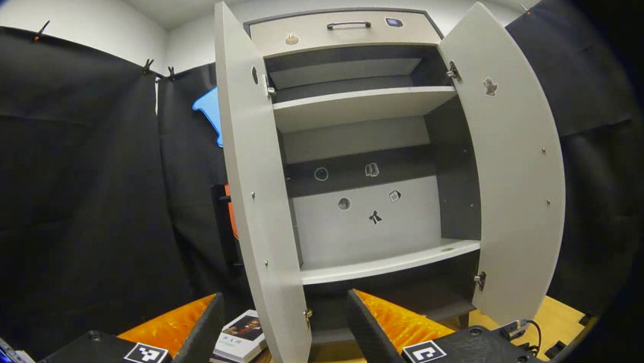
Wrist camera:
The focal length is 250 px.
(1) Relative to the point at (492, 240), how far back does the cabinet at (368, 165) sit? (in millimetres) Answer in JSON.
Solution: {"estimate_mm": 300}
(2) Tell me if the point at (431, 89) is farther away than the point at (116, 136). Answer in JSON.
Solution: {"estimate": false}
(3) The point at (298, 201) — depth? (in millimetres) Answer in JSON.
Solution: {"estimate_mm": 735}
